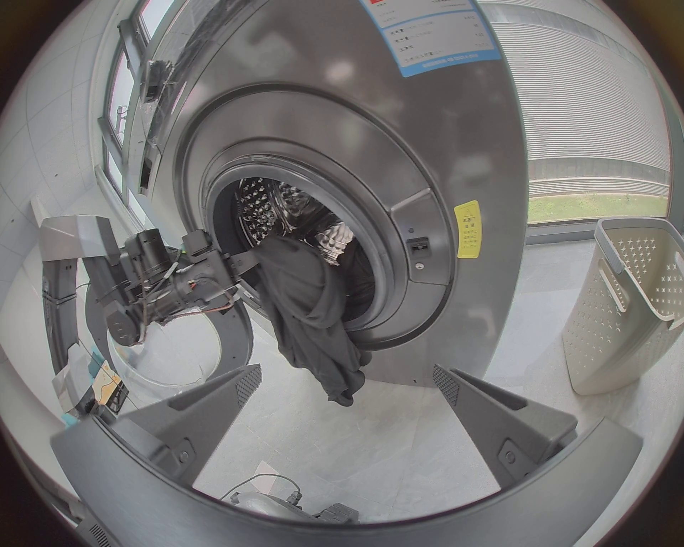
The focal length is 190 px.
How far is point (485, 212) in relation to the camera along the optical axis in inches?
4.58

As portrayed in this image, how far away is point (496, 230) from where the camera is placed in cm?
12.1

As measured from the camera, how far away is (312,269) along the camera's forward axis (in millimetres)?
229

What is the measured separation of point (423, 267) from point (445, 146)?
116 mm

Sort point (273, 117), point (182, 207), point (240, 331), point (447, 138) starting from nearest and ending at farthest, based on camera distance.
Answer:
point (447, 138) → point (273, 117) → point (182, 207) → point (240, 331)

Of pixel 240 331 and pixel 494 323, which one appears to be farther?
pixel 240 331

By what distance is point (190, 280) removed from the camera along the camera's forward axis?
0.630ft

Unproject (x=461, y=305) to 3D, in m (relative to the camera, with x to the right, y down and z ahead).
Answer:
(0.138, 0.037, 0.190)

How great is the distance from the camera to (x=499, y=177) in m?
0.096

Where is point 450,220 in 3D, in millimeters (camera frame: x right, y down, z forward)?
(88, -42, 134)

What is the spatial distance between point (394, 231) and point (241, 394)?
0.169 m

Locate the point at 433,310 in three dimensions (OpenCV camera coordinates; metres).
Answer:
(0.114, 0.047, 0.218)

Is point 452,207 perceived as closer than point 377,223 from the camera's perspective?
Yes

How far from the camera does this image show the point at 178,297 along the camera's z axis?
187mm

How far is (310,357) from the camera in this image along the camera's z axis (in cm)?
29.2

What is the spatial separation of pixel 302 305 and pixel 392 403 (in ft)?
1.411

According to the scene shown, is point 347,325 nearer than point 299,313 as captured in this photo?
No

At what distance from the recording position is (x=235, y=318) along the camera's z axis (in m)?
0.377

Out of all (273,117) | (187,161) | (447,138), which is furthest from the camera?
(187,161)

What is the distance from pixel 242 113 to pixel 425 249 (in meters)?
0.213

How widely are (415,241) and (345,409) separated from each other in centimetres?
54.7

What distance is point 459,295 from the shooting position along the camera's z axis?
182 mm

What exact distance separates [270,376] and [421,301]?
2.416ft
